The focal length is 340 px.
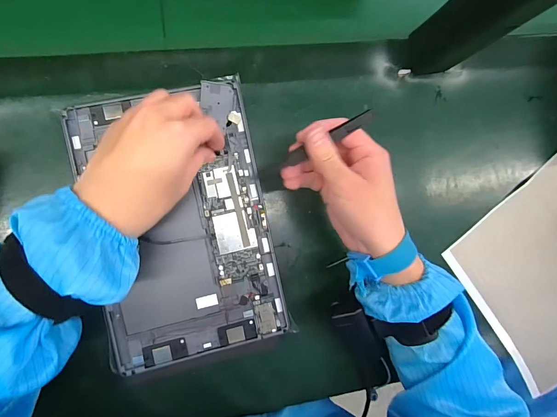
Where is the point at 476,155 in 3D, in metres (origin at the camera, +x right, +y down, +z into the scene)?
(0.236, -0.064, 0.432)

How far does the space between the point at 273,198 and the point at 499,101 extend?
0.983 ft

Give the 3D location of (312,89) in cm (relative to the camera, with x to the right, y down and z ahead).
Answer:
(3.7, -13.2, 37.9)

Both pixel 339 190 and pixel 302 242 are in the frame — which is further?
pixel 302 242

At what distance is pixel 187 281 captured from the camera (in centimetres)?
32.5

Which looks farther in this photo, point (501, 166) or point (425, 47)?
point (501, 166)

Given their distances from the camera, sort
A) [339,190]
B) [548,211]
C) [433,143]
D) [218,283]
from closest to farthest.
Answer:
[339,190]
[218,283]
[433,143]
[548,211]

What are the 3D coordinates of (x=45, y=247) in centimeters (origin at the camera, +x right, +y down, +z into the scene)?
(-13.2, 2.2, 18.0)

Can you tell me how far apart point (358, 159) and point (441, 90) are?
0.20 meters

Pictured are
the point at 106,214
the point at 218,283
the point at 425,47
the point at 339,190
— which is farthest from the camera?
the point at 425,47

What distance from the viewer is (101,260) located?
0.19 metres

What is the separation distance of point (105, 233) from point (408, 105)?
0.36m

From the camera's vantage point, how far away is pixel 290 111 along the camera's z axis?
0.37 meters

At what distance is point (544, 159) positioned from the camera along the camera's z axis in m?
0.46

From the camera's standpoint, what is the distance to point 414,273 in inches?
11.55

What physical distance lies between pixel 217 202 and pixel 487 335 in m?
0.38

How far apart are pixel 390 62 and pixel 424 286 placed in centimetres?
25.4

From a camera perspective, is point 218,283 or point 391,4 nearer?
point 218,283

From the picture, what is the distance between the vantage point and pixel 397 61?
0.40 meters

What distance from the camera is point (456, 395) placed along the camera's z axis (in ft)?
1.02

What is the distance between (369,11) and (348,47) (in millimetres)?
61

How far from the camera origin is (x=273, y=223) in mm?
368

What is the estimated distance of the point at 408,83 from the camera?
0.41 meters
